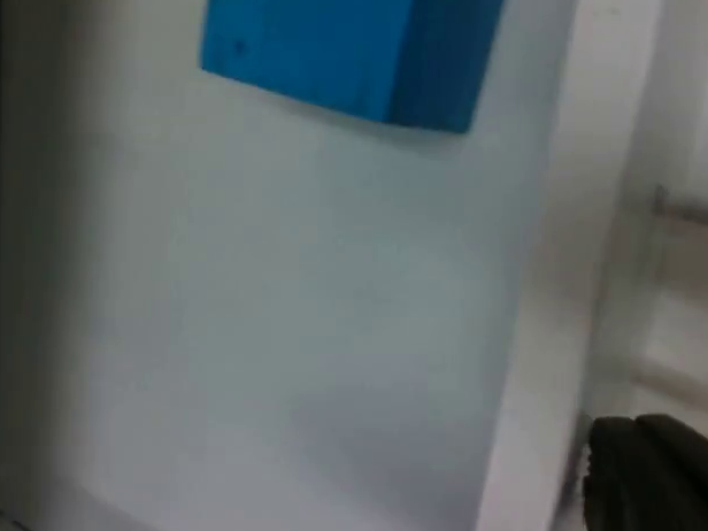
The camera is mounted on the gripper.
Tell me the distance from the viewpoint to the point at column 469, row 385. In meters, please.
around 0.191 m
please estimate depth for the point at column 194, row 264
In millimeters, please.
around 250 mm
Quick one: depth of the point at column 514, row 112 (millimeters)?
around 179 mm
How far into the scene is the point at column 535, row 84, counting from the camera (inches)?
around 6.9 in
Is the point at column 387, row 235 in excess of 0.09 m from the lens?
yes
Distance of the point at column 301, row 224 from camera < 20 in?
yes
